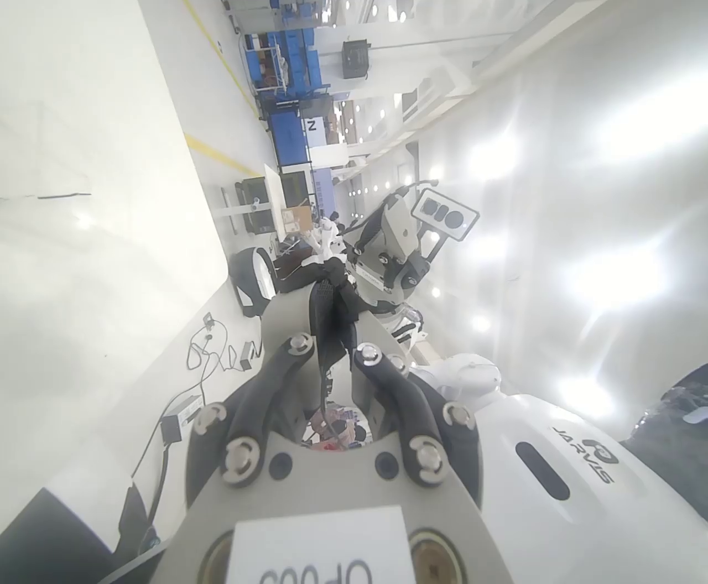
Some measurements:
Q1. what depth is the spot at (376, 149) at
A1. Roughly 6.82 metres.

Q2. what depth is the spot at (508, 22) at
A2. Roughly 3.76 metres.

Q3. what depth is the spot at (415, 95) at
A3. Roughly 5.74 metres.

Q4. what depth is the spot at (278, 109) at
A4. Roughly 5.59 metres.

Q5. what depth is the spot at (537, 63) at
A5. Roughly 3.59 metres.

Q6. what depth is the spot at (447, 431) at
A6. Roughly 0.07 metres.

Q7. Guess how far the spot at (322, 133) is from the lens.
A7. Roughly 6.20 metres.

